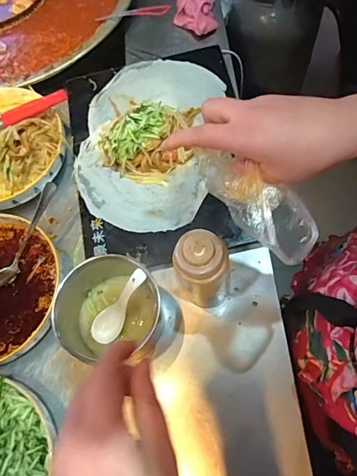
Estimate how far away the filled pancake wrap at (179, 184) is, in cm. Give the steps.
Opposite edges: (147, 61), (147, 233)
Real size parallel to the image plane ~ 28.9 cm
Size in the image = 233 - 61 = 172 px
Focal length ~ 390 px
Depth = focal length * real size / size in the image = 390 * 28.9 / 172 = 65.5 cm
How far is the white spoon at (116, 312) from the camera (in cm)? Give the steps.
Opposite edges: (138, 267), (100, 344)
Real size parallel to the image plane ~ 12.0 cm
Size in the image = sqrt((138 - 100)**2 + (344 - 267)**2) = 86 px
Depth = focal length * real size / size in the image = 390 * 12.0 / 86 = 54.4 cm
